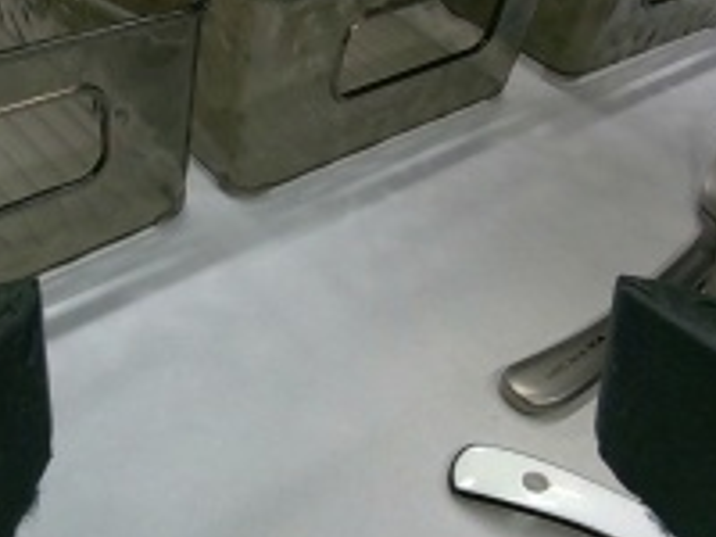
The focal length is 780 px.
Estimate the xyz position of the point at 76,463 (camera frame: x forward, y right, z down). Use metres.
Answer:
(0.185, -0.070, 0.048)

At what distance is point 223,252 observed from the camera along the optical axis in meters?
0.247

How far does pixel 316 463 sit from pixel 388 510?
2.1 cm

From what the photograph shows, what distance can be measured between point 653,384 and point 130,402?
0.145 m

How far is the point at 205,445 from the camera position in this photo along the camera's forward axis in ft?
0.648

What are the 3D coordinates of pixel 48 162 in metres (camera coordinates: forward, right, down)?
(0.253, -0.105, -0.036)

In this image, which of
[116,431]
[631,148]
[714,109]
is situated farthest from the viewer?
[714,109]

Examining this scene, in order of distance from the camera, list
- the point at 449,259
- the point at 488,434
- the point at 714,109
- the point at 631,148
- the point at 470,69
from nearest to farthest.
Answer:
the point at 488,434 < the point at 449,259 < the point at 470,69 < the point at 631,148 < the point at 714,109

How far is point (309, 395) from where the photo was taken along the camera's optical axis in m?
0.216

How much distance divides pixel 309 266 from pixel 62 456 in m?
0.099

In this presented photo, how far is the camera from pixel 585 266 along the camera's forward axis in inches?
11.06

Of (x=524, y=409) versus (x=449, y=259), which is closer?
(x=524, y=409)

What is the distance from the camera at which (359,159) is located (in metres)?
0.296

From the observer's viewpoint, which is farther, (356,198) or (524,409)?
(356,198)

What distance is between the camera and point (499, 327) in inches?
9.85

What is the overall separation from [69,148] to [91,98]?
0.239ft

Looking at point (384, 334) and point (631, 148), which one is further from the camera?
point (631, 148)

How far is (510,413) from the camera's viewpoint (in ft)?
0.746

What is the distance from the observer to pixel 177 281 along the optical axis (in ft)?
0.768

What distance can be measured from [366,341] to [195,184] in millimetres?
85

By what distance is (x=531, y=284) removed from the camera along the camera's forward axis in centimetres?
26.8

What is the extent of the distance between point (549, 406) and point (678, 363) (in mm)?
143

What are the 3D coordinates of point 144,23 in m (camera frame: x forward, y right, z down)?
(0.191, -0.054, -0.062)
